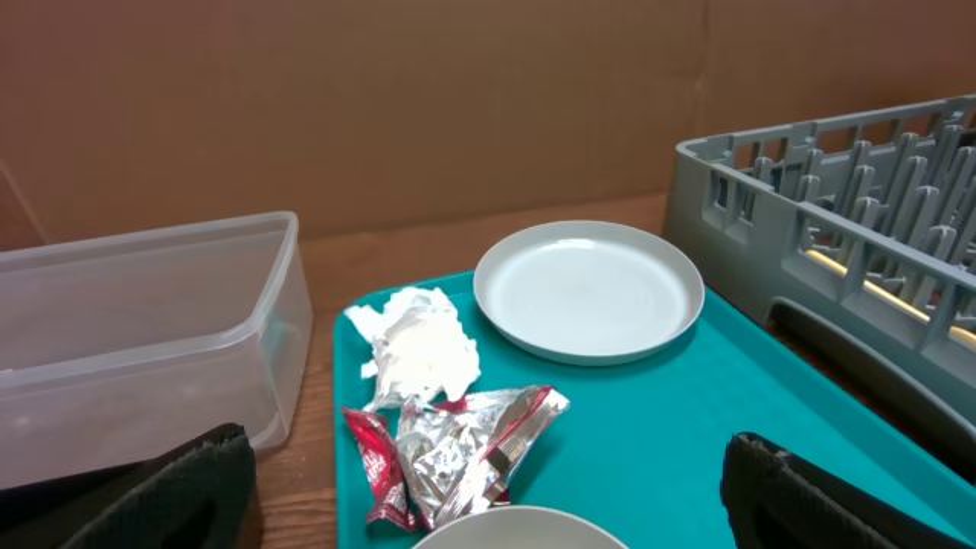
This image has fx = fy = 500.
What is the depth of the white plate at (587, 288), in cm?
41.2
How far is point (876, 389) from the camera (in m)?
0.310
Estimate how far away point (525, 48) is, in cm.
54.4
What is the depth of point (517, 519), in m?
0.216
